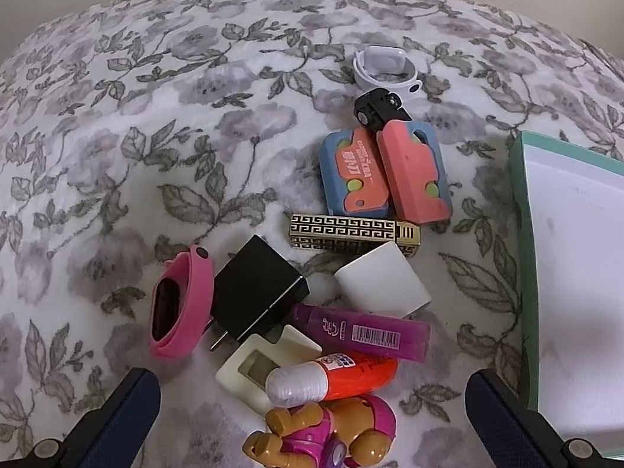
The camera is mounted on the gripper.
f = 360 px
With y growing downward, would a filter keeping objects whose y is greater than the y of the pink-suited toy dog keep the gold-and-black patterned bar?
no

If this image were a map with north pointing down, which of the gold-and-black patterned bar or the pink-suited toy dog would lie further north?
the pink-suited toy dog

